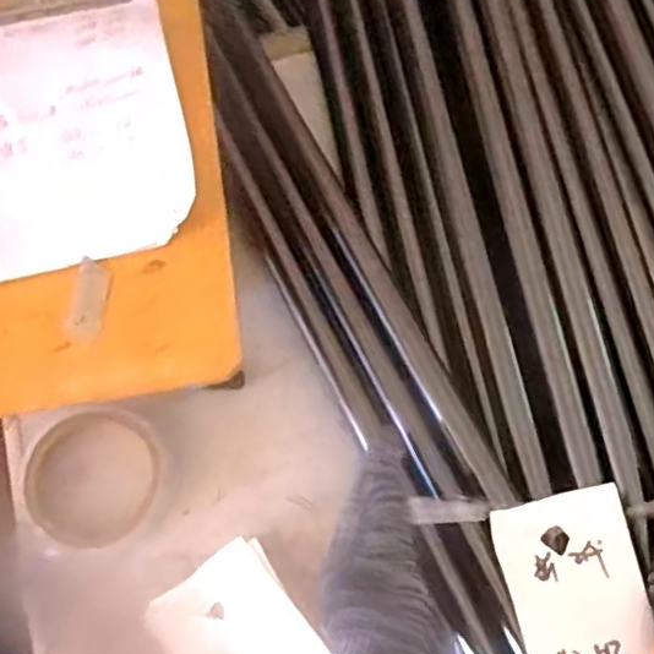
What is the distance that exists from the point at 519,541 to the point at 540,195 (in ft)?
0.791

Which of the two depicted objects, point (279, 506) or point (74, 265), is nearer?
point (74, 265)

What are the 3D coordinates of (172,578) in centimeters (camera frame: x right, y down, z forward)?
(-9.9, 16.8, 49.3)

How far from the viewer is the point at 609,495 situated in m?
0.419

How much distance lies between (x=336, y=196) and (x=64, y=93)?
0.184 metres

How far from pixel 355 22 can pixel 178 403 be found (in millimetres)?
325

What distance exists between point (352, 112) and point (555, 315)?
0.727 ft

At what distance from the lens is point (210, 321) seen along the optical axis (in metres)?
0.421

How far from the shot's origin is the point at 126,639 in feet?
1.581

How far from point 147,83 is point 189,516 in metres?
0.277

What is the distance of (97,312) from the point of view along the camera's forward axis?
43.4 cm

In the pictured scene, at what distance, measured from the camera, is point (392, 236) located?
21.06 inches

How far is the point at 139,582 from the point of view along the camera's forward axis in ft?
1.607

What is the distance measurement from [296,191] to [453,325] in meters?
0.146

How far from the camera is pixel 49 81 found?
19.02 inches

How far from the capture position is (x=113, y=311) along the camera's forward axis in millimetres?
431

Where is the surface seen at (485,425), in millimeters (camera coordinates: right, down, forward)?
(106, 66, 478)

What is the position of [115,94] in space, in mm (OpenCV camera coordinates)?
(-126, -139, 478)

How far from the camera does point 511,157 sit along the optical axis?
1.726 ft
